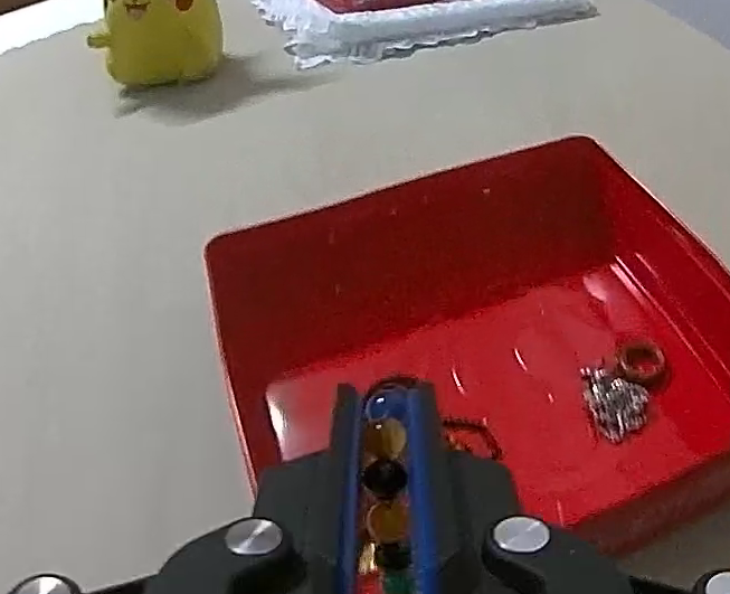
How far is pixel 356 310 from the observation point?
422 mm

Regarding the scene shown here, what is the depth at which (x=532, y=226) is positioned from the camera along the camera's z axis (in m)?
0.434

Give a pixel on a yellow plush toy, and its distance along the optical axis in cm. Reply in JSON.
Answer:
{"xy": [158, 15], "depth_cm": 59.7}

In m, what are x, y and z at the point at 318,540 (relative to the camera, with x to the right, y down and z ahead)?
(-0.006, 0.032, 0.085)

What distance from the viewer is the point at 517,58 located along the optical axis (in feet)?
2.120

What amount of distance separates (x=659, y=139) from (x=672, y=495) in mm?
362

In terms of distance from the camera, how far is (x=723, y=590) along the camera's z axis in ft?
0.221

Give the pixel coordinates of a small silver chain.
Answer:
[615,399]

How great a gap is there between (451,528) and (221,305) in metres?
0.294

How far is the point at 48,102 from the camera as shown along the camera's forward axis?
0.695 m

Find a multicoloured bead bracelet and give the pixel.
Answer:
(385, 506)

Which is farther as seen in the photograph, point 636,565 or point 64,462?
point 64,462

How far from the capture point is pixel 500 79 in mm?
616

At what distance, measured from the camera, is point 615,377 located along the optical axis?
35.5 cm

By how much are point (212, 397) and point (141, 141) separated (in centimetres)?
31.6

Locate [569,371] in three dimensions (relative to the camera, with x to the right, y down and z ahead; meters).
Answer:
(0.114, 0.043, 0.371)

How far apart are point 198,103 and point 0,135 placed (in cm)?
23.3

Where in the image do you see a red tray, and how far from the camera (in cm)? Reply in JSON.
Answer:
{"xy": [439, 272], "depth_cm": 43.1}

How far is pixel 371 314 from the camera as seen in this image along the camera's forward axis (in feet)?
1.371

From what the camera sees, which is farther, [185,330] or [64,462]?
[185,330]

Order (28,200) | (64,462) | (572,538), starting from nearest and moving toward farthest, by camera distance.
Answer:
(572,538)
(64,462)
(28,200)
